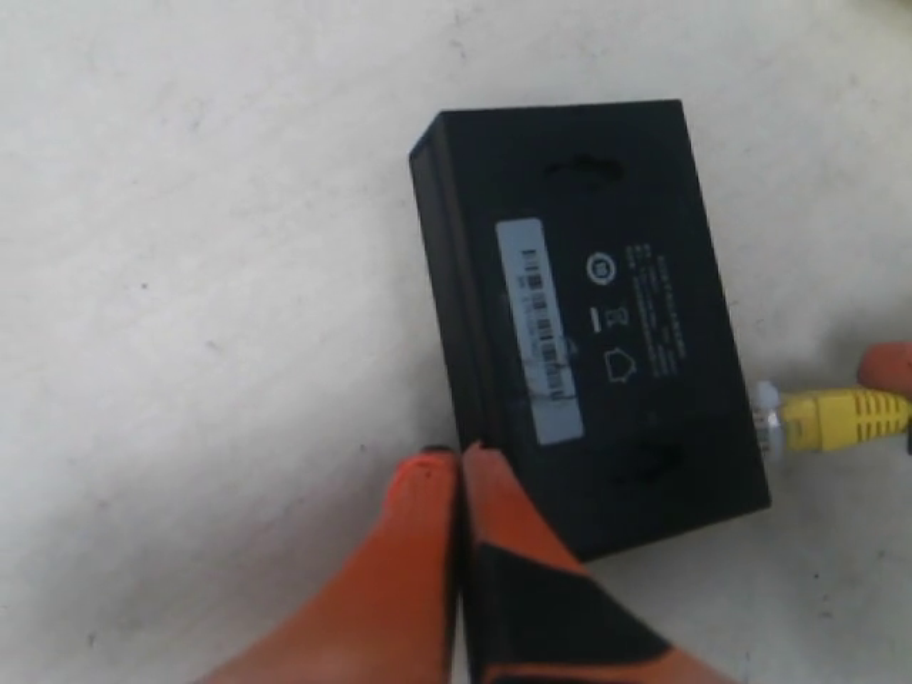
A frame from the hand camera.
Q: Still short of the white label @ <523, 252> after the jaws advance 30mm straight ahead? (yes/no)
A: No.
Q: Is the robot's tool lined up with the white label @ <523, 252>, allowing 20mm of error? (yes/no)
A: No.
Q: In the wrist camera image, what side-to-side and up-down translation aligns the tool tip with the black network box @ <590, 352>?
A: Right: 23mm, up: 21mm.
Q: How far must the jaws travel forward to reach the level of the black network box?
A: Around 13mm.
